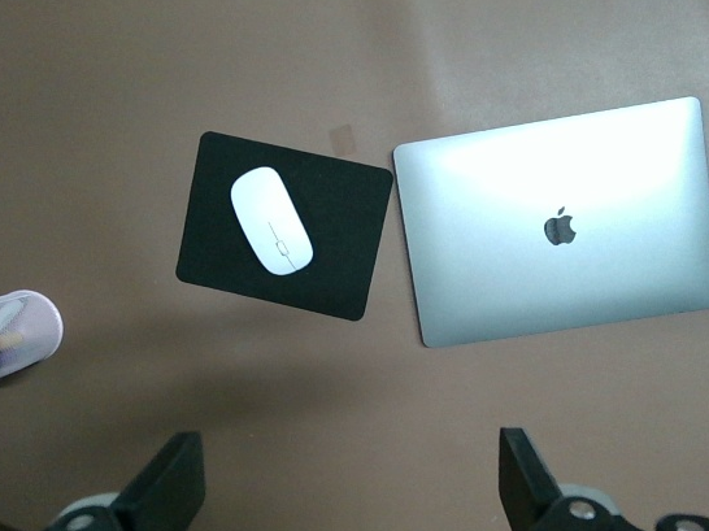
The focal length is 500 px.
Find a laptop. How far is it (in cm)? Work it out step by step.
Pixel: (562, 221)
Endpoints: (545, 122), (576, 326)
Size in pixels = sqrt((576 - 545)^2 + (326 - 122)^2) = 206 px
Real size: about 20.8 cm
Depth = focal length * real size / size in pixels = 500 * 20.8 / 206 = 50.5 cm
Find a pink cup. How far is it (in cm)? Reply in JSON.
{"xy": [12, 338], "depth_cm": 49.3}
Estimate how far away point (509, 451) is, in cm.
13.5
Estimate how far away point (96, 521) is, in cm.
10.4
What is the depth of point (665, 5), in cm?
48.4
